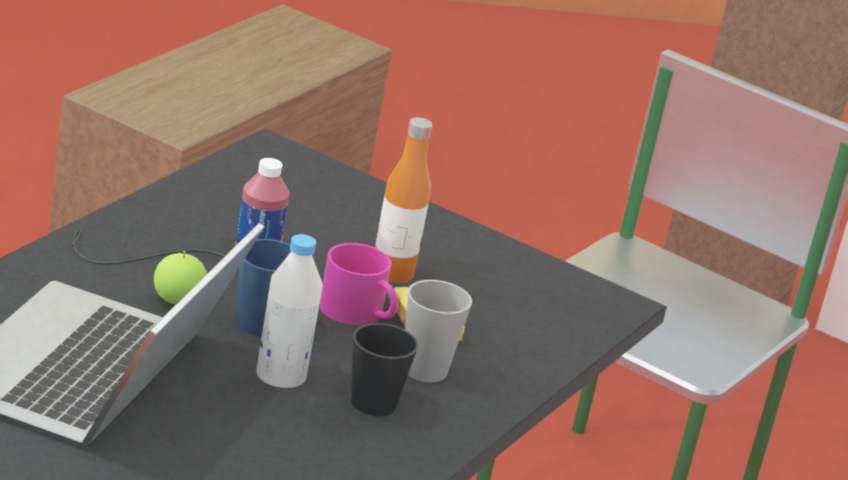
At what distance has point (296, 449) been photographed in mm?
2629

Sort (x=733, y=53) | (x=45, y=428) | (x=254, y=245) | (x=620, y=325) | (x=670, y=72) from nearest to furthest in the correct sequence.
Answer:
(x=45, y=428)
(x=254, y=245)
(x=620, y=325)
(x=670, y=72)
(x=733, y=53)

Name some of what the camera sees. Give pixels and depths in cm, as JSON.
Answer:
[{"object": "cup", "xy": [380, 367], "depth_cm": 267.7}]

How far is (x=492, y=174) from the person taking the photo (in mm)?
5503

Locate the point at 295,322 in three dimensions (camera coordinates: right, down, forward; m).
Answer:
(-0.157, 0.101, 2.699)

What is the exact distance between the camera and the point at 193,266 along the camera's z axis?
9.343ft

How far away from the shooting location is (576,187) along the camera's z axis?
5.521m

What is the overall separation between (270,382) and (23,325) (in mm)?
315

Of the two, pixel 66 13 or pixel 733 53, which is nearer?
pixel 733 53

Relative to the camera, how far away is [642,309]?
3080 millimetres

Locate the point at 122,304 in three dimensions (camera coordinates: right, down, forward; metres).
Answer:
(-0.386, 0.083, 2.828)

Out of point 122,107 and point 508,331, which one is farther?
point 122,107

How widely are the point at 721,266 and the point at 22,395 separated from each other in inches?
105.81

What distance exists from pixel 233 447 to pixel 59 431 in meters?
0.205

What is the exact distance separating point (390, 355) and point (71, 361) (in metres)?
0.392

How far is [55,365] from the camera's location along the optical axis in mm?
2676

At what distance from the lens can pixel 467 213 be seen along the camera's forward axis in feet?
17.367

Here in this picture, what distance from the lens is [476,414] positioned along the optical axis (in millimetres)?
2766
